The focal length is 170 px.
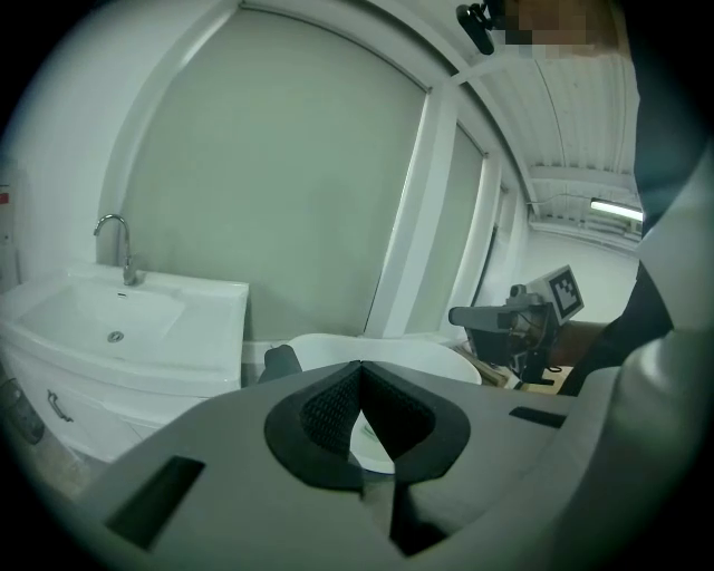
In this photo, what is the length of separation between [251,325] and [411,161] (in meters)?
1.512

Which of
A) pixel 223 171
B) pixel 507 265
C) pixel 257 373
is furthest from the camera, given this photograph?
pixel 507 265

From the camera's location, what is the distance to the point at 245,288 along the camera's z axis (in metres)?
0.651

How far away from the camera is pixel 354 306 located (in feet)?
3.821

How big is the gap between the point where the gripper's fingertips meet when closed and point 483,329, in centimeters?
17.8

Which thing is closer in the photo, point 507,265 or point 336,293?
point 336,293

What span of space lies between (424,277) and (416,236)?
0.512 metres

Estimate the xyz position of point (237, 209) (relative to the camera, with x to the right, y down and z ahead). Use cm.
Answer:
(-57.9, -34.3, 67.2)

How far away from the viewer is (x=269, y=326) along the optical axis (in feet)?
2.945

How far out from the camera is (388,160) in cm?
98.5

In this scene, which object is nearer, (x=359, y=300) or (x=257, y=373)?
(x=257, y=373)

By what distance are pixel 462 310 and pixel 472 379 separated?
1.179 m

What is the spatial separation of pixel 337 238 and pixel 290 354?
26.57 inches

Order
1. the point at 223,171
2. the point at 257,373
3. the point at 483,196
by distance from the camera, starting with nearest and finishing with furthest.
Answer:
1. the point at 223,171
2. the point at 257,373
3. the point at 483,196

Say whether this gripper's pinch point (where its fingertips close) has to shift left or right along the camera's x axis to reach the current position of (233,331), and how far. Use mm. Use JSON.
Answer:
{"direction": "left", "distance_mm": 360}

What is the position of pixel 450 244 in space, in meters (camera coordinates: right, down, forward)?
(0.885, -0.348, 1.503)

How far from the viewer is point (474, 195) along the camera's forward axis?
60.17 inches

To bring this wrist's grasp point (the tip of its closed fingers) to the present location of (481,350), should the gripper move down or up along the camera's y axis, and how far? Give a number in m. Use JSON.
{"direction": "down", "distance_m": 0.052}

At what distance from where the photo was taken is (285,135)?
671 millimetres

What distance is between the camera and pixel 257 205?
715mm

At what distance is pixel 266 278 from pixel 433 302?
1492 millimetres

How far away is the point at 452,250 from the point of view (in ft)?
5.072

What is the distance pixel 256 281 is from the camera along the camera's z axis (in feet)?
2.639

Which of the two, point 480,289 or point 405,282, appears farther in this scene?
point 480,289

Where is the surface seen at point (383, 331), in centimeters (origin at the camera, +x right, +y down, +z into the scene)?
(17.3, 35.7, 114.7)

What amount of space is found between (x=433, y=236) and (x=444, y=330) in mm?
1196

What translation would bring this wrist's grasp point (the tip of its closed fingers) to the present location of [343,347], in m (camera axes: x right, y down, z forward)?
(-0.092, 0.313, 0.781)
